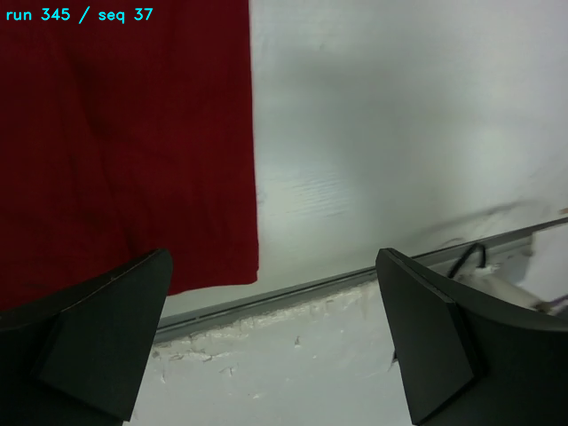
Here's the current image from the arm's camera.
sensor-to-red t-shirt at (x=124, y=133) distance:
213 millimetres
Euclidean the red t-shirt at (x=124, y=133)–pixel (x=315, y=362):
280 millimetres
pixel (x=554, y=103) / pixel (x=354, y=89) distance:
255 millimetres
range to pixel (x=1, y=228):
204 millimetres
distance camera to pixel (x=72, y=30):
184 millimetres
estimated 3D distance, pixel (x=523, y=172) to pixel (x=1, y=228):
477 millimetres
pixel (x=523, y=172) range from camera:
387 millimetres
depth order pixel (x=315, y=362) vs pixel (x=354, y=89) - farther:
Pixel (x=315, y=362)
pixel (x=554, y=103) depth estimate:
365 millimetres
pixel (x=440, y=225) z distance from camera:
364 millimetres
